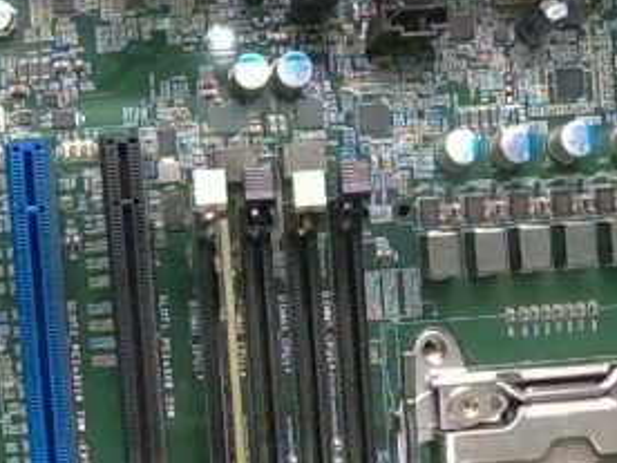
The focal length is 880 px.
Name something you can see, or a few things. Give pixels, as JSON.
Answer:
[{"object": "ram", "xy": [235, 405]}]

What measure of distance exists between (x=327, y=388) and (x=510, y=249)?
0.172 feet

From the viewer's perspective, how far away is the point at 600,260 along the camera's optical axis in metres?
0.21

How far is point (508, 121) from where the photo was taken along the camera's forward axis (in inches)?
8.33

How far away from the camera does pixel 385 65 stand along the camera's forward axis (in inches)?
8.13

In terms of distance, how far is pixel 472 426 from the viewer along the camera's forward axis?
204mm

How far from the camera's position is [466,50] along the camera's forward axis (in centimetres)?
21.1

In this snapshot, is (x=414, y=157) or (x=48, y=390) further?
(x=414, y=157)

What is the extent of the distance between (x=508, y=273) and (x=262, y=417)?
0.214 feet

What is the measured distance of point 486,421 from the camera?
0.674 feet

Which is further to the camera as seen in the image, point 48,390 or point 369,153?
point 369,153

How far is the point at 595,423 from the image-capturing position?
0.21 m

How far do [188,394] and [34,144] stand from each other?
6.5 cm

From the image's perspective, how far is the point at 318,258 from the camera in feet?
0.66

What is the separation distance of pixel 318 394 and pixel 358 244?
1.38 inches

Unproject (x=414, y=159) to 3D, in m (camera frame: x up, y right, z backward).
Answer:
(0.016, 0.024, -0.207)

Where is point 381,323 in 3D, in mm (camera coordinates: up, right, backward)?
(-21, 16, -205)
